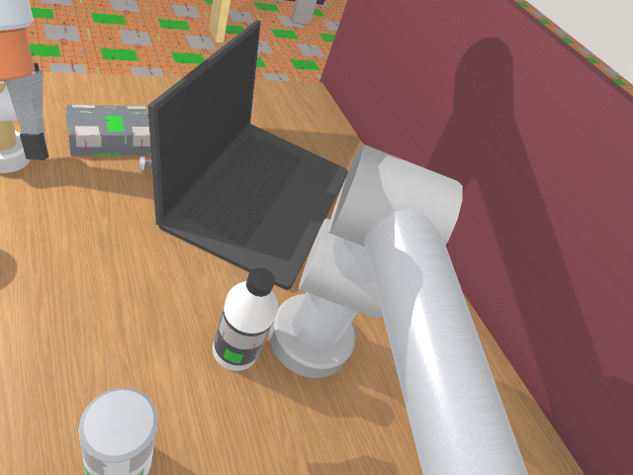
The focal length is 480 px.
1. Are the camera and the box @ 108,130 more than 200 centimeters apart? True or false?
false
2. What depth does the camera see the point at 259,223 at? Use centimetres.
~78.3 centimeters
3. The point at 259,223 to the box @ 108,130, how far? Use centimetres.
~29.0 centimeters
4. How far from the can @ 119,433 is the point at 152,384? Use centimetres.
~16.0 centimeters
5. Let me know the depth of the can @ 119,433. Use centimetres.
~41.5 centimeters
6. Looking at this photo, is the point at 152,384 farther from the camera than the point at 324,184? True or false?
false
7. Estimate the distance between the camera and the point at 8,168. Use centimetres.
~70.2 centimeters
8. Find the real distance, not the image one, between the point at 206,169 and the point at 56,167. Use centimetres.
~23.2 centimeters
